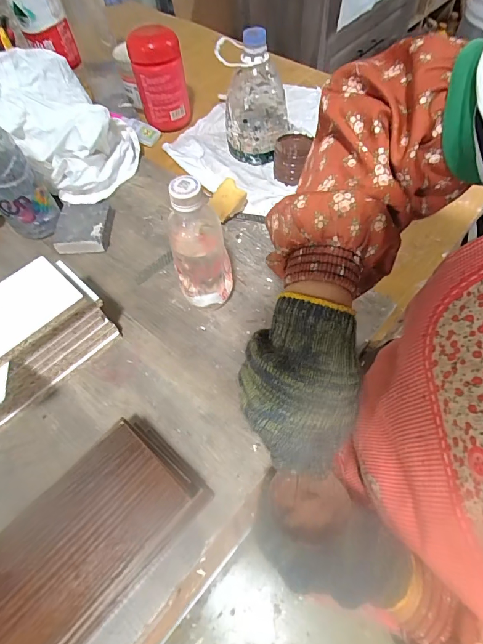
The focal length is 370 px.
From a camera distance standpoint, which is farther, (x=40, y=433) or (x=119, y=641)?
(x=40, y=433)

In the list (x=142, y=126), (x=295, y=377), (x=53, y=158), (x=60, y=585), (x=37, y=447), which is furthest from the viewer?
(x=142, y=126)

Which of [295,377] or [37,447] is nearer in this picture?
[295,377]

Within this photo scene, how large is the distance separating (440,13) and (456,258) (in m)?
2.043

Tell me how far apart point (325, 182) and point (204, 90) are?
28.13 inches

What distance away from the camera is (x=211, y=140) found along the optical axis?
645 millimetres

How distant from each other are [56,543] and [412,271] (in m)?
0.485

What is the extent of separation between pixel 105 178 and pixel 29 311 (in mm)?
280

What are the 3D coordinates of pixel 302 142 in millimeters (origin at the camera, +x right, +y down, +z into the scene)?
(95, -279, 570)

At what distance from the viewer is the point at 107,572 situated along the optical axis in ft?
0.886

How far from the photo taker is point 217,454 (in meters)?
0.371

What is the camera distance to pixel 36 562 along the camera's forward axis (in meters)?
0.277

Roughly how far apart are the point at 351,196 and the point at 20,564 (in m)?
0.356

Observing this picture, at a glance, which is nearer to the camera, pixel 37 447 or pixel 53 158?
pixel 37 447

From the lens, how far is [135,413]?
15.55 inches

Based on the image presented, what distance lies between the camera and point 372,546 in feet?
0.899

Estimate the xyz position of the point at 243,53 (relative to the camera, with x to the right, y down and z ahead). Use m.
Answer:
(0.002, -0.381, 0.519)

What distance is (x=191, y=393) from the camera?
1.334 feet

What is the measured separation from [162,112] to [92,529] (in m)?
0.637

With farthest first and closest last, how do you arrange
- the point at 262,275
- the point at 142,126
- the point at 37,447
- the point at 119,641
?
the point at 142,126 → the point at 262,275 → the point at 37,447 → the point at 119,641

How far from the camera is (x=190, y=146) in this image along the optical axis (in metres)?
0.639

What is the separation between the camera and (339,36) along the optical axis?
109.5 centimetres

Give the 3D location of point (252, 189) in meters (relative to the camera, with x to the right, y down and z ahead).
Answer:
(0.018, -0.207, 0.575)
